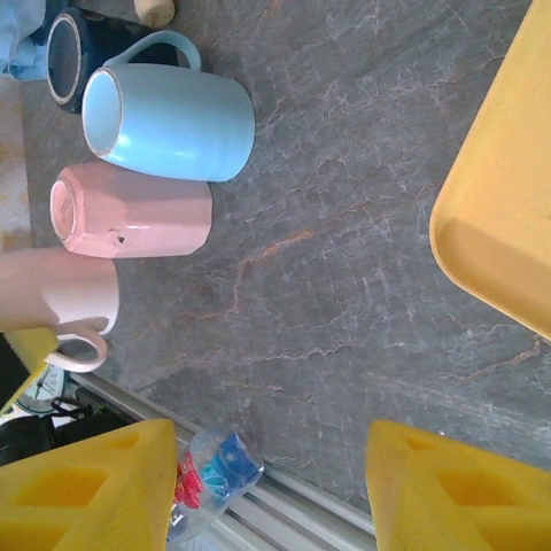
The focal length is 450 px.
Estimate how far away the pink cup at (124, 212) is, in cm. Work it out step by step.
Physical span ≈ 12.7 cm
Edges: (49, 204), (211, 223)
Apparent span = √((211 − 49)² + (223 − 204)²) = 163 px
Depth = focal length × physical span / apparent span = 450 × 12.7 / 163 = 35.1 cm
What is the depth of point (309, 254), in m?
0.319
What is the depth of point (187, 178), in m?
0.349
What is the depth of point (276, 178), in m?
0.334
